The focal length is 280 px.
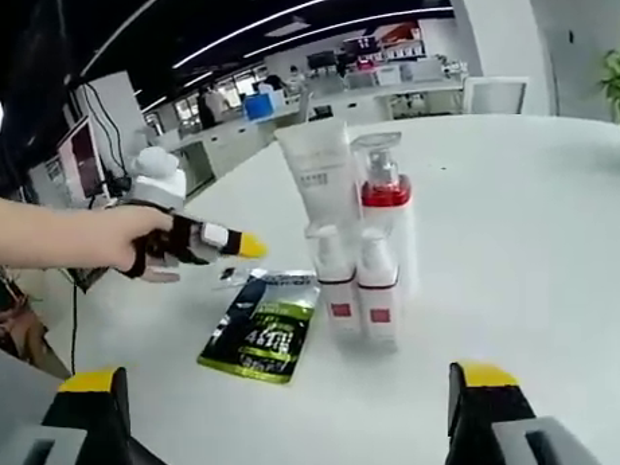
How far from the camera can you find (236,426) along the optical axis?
19.6cm

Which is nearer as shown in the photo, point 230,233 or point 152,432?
point 152,432

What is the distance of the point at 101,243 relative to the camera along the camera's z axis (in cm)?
21.2

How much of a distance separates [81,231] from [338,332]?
0.26m

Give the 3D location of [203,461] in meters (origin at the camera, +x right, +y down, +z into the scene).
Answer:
(-0.085, 0.192, 0.166)

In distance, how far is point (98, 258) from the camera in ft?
0.70

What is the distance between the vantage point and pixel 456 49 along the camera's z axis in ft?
12.61

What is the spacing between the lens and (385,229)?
18.3 cm

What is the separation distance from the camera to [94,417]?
0.168 feet

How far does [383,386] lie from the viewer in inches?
7.95

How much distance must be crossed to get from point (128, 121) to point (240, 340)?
4.72 meters

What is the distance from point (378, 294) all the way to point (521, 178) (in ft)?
1.47

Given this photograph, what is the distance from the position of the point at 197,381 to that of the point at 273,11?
17.393 feet

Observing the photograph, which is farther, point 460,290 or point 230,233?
point 230,233

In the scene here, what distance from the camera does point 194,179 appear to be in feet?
12.14

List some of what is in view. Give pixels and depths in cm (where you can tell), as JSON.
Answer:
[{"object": "white tube", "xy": [315, 178], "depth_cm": 23.0}, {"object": "black-and-green sachet", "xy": [260, 335], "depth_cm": 28.3}, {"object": "round white table", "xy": [560, 270]}, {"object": "clear pump bottle", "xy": [382, 195]}]

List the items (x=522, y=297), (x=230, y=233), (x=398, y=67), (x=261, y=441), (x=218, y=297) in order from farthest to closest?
(x=398, y=67), (x=218, y=297), (x=230, y=233), (x=522, y=297), (x=261, y=441)

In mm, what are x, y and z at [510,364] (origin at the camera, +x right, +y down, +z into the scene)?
(171, 107, 174)
